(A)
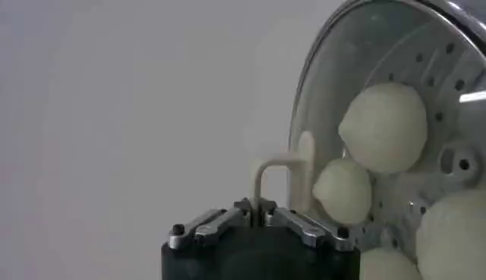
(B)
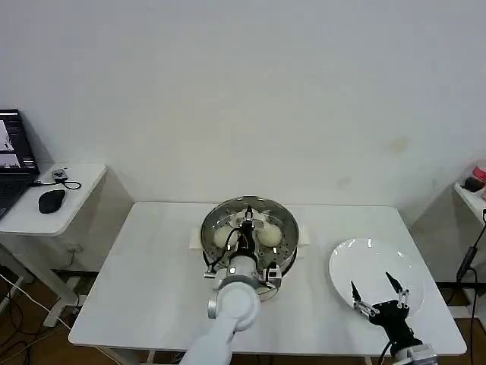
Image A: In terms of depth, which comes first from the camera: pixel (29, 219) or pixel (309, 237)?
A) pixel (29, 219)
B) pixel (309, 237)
B)
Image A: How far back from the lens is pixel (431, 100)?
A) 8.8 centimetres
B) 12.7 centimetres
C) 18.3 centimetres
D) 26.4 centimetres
C)
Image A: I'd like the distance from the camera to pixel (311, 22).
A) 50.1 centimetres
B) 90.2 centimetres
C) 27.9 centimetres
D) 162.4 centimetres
A)
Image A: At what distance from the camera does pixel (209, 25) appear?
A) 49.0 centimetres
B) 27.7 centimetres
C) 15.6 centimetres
A)
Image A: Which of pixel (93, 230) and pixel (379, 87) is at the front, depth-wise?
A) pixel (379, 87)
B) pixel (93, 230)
A)
